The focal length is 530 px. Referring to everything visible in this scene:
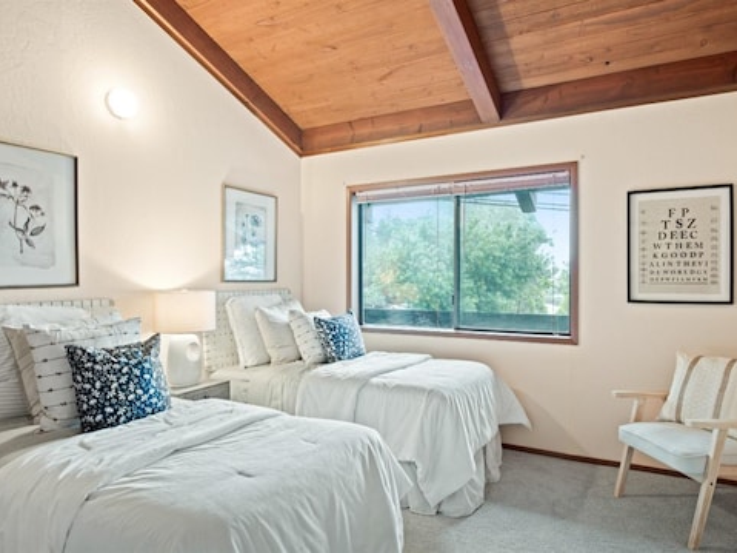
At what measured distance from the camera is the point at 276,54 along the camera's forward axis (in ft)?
12.7

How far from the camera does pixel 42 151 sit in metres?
2.81

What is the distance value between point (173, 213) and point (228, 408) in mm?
1710

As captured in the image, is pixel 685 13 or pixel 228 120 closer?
pixel 685 13

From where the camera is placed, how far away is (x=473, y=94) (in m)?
3.60

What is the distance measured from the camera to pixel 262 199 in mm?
4329

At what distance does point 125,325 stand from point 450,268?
253cm

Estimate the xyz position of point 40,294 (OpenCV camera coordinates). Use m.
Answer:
(-1.70, 0.10, 2.79)

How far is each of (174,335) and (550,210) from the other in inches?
107

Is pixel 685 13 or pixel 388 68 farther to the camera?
pixel 388 68

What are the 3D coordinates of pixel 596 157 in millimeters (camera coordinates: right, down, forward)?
(1539, -800, 3550)

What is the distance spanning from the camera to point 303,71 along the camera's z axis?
400cm

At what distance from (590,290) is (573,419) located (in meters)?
0.90

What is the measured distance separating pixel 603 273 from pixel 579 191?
58cm

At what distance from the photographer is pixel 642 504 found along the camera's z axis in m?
2.92

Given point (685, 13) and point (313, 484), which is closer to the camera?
point (313, 484)

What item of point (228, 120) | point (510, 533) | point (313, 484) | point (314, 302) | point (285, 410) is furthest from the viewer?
point (314, 302)

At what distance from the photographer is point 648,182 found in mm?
3376

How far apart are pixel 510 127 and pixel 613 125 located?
705mm

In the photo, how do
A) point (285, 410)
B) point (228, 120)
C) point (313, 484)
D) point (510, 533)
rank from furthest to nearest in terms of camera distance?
point (228, 120) → point (285, 410) → point (510, 533) → point (313, 484)

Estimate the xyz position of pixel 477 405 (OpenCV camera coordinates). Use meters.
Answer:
(0.66, 0.77, 3.16)

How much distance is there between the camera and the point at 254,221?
4260mm

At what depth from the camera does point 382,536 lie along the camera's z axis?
78.3 inches
